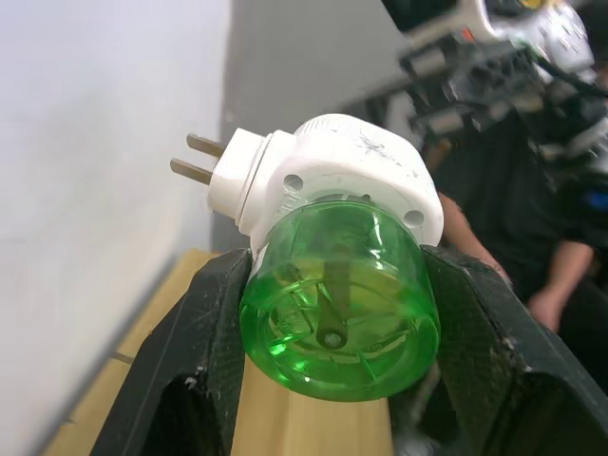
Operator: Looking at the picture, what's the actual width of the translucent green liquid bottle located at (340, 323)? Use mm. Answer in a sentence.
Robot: The estimated width of the translucent green liquid bottle located at (340, 323) is 40mm.
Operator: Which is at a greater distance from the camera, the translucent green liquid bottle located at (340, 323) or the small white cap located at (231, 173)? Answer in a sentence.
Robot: Comparing the translucent green liquid bottle located at (340, 323) with the small white cap located at (231, 173), the object at greater depth is the small white cap.
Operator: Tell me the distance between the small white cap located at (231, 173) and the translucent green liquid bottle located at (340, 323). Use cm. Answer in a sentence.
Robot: The small white cap located at (231, 173) and the translucent green liquid bottle located at (340, 323) sit about 5.2cm from each other.
